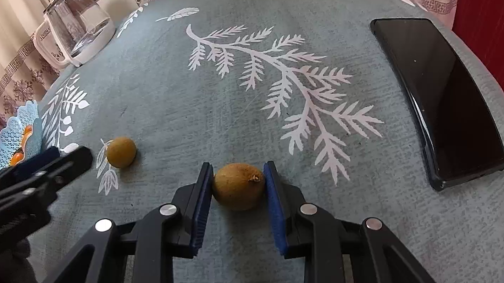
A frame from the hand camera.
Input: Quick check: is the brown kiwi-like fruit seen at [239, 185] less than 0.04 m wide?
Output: Yes.
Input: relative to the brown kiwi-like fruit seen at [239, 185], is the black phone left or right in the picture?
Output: Right.
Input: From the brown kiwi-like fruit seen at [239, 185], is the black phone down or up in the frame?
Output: Up.
